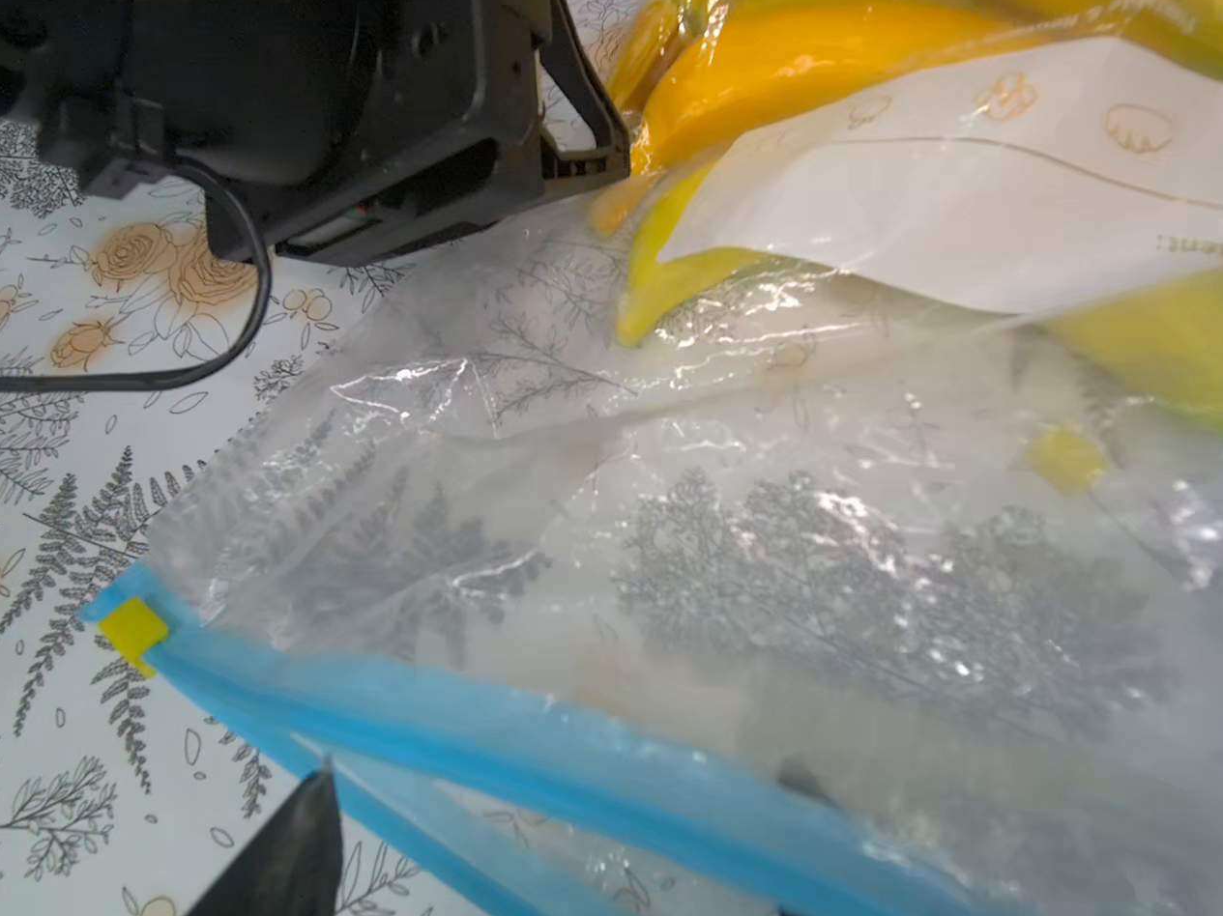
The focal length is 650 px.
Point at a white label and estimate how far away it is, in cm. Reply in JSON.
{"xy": [1050, 178], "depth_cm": 13.1}
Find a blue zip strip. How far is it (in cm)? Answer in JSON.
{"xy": [862, 891], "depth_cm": 7.1}
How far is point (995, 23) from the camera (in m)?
0.172
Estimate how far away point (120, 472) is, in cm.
20.5
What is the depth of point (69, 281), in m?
0.249
